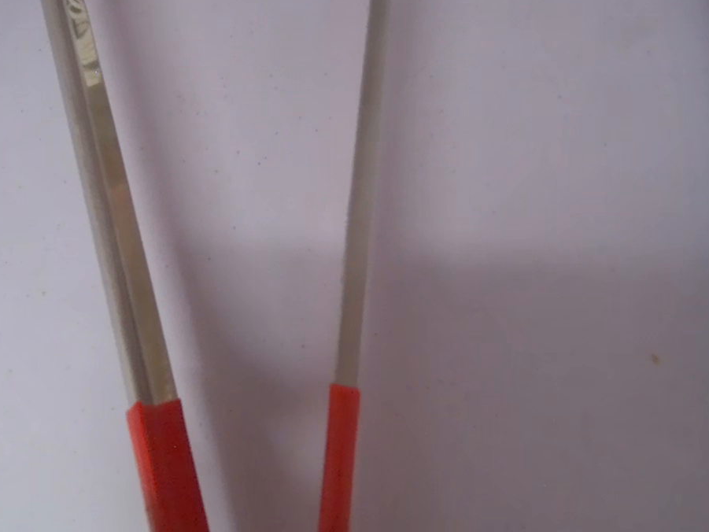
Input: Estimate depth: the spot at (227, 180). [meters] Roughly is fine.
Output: approx. 0.13 meters
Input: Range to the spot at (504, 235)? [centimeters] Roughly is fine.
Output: approx. 13 centimeters
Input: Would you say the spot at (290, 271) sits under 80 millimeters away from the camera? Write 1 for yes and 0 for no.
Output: 0
